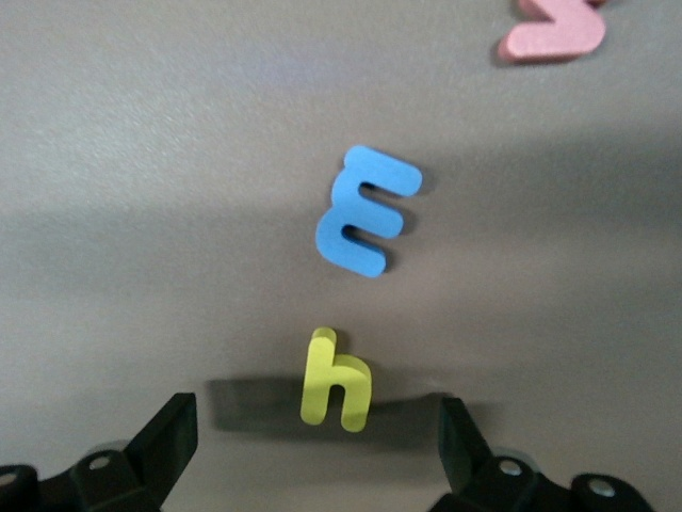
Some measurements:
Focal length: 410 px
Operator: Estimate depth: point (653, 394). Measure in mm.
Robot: 139 mm
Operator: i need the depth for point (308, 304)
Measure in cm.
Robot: 14.1 cm
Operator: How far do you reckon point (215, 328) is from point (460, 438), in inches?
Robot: 3.5 in
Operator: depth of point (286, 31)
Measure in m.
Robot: 0.121 m
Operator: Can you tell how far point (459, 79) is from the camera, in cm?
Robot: 12.1 cm
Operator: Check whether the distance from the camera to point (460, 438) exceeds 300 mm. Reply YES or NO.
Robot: NO
